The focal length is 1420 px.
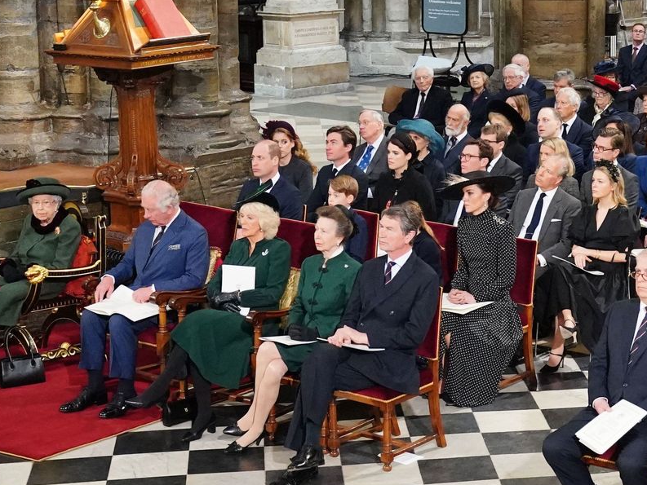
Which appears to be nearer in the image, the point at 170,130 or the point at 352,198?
the point at 352,198

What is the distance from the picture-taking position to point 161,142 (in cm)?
1118

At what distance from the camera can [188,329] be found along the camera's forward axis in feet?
24.5

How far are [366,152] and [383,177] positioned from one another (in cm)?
94

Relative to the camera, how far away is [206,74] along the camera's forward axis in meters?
11.2

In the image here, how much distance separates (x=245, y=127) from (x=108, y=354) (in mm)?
3737

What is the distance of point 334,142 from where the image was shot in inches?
370

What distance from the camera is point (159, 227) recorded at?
27.2 ft

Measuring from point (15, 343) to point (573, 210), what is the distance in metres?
3.60

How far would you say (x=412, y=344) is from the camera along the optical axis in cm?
702

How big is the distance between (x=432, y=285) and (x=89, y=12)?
354 cm

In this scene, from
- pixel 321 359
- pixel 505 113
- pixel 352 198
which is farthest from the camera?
pixel 505 113

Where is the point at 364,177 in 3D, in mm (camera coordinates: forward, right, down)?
(9406, 271, -433)

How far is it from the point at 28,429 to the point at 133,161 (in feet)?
8.24

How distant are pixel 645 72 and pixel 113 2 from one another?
304 inches

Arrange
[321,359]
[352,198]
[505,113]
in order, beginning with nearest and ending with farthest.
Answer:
[321,359], [352,198], [505,113]

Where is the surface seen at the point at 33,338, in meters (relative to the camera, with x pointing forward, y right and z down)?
(9.17, -1.87, 0.62)

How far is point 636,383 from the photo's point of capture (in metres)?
6.14

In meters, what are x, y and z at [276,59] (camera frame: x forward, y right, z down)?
(18.52, -0.62, -2.39)

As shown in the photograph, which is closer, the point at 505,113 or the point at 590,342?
the point at 590,342

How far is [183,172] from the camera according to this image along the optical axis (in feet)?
31.7

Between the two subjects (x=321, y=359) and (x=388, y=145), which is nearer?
(x=321, y=359)

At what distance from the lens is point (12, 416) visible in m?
7.82
